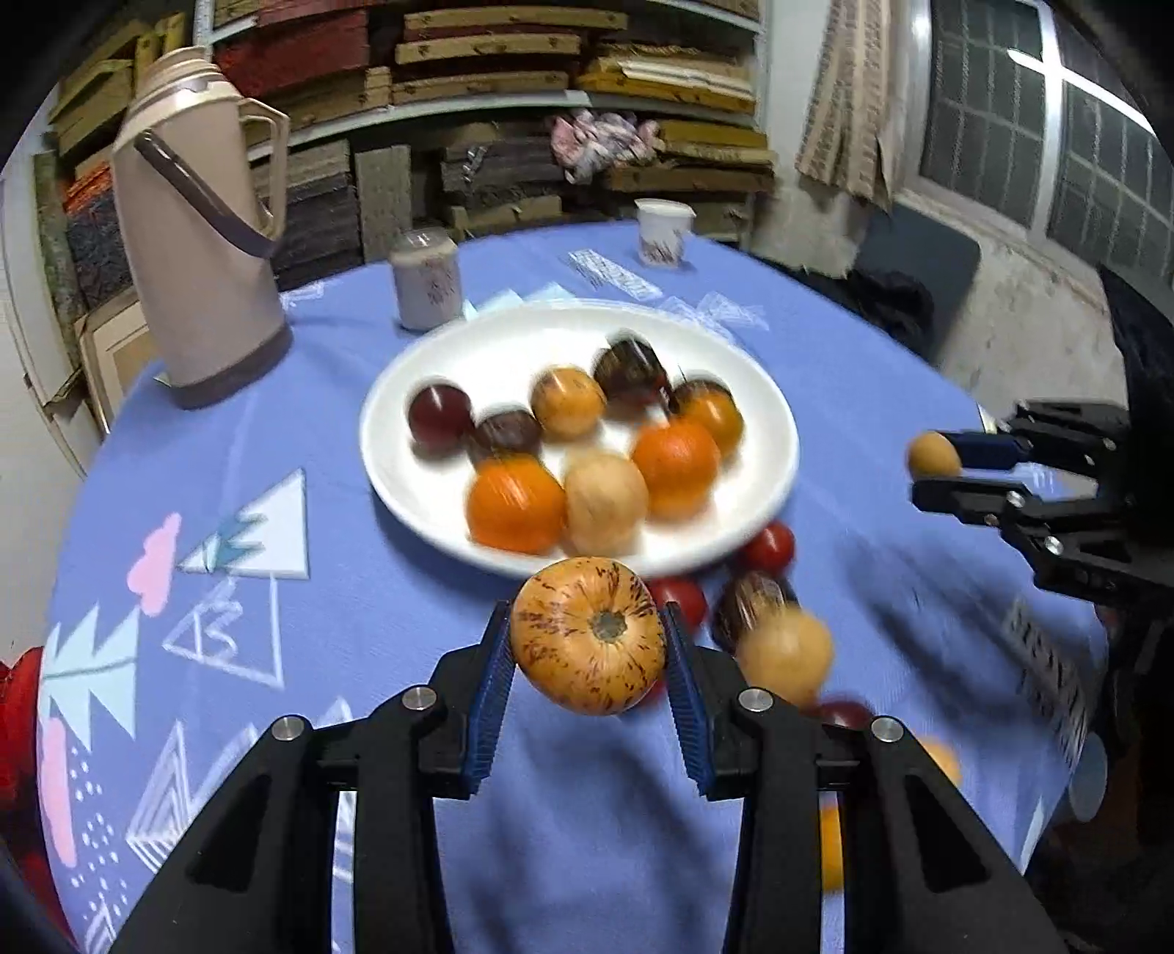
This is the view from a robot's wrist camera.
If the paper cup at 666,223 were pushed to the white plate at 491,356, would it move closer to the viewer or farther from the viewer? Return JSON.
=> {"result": "closer"}
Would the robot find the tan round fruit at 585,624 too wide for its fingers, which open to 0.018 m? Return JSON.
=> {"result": true}
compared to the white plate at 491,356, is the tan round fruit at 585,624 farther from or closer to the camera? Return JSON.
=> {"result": "closer"}
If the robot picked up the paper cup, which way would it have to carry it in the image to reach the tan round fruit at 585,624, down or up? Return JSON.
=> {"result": "down"}
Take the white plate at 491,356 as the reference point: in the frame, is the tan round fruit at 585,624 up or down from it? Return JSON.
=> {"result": "down"}
